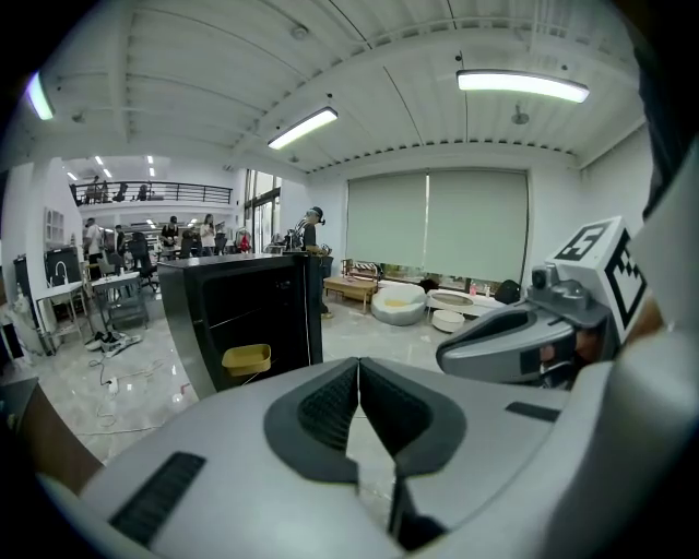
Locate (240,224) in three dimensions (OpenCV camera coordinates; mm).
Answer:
(-4641, -2316, 6001)

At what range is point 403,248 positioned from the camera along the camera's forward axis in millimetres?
3076

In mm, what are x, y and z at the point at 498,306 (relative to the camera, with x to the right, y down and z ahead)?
(2365, 433, 2125)

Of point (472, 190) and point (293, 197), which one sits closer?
point (472, 190)

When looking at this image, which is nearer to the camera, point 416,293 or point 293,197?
point 416,293

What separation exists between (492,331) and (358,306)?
2904mm

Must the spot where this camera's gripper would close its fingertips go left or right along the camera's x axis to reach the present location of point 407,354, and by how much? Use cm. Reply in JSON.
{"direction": "right", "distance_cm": 60.0}

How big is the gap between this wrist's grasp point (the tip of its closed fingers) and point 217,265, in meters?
0.34

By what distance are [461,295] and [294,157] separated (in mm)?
3598

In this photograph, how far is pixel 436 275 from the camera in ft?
9.49

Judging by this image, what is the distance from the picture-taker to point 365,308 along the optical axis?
2852mm

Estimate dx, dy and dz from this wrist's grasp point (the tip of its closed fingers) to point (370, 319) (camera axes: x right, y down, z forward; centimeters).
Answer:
(28.7, 55.7, 235.4)

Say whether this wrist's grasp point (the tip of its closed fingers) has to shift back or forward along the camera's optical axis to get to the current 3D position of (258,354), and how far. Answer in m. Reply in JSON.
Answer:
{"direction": "forward", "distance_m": 0.438}

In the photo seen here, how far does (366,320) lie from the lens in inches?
95.93

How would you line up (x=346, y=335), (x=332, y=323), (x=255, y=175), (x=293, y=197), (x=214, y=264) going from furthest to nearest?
(x=255, y=175), (x=293, y=197), (x=332, y=323), (x=346, y=335), (x=214, y=264)

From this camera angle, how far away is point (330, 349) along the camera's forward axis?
1699 millimetres

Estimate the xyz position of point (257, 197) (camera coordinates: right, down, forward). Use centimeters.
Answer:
(-369.7, -324.1, 558.7)

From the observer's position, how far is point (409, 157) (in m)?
2.42

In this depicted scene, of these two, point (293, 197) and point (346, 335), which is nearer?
point (346, 335)

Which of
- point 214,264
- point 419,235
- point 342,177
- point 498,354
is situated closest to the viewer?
point 498,354

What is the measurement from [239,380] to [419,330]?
7.188ft

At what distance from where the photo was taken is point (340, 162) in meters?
3.14

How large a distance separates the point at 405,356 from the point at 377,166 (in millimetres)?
3227

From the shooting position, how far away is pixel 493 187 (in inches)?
79.32

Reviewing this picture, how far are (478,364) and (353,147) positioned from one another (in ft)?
11.43

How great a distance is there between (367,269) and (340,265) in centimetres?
75.2

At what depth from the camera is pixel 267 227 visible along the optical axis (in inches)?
218.69
